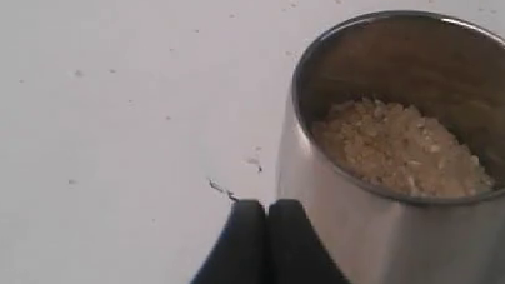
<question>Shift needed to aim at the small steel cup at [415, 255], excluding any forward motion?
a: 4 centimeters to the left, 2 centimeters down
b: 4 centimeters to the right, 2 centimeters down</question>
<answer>b</answer>
